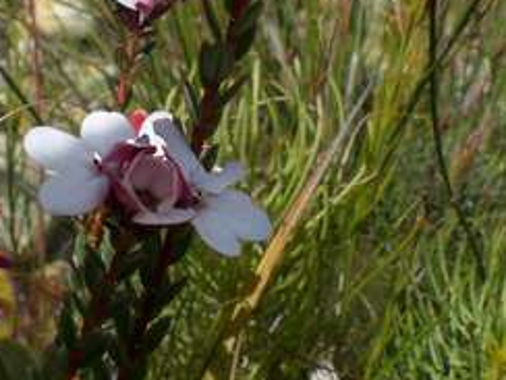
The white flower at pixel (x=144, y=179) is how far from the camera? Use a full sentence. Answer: The camera is separated from the white flower at pixel (x=144, y=179) by 32.4 centimeters.
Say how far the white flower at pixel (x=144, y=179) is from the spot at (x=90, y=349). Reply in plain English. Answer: Straight-line distance, the white flower at pixel (x=144, y=179) to the spot at (x=90, y=349): 4.9 centimeters.
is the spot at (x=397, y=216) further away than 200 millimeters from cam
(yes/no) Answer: yes
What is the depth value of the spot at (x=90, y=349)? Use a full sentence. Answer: Measured from the camera, the spot at (x=90, y=349) is 35.4 centimeters away.
